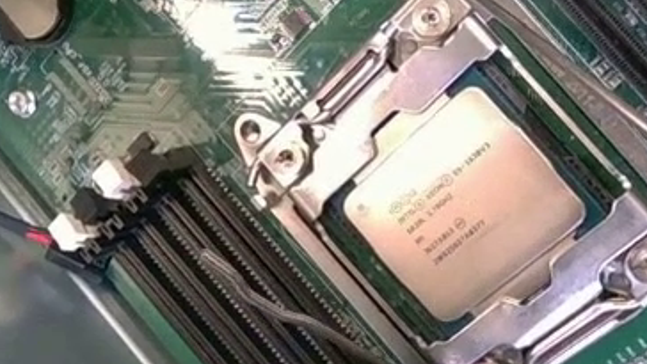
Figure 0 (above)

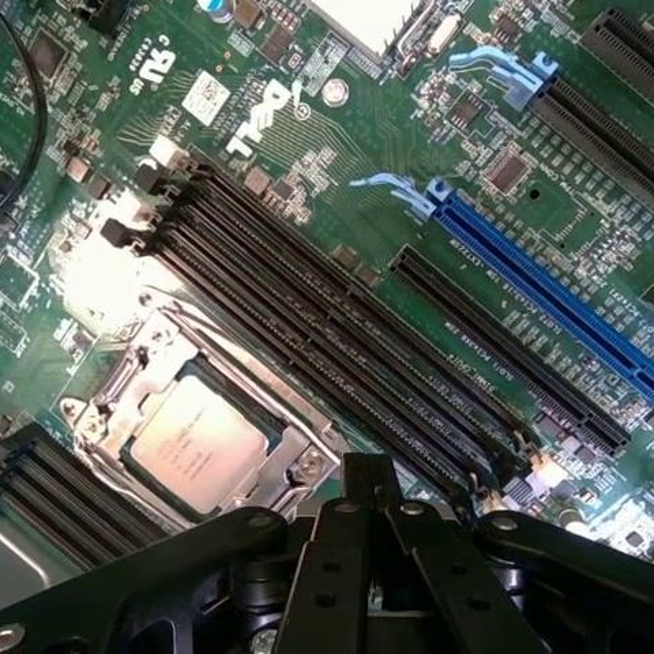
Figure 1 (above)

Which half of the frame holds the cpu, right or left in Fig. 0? right
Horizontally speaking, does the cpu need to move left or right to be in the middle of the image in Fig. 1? right
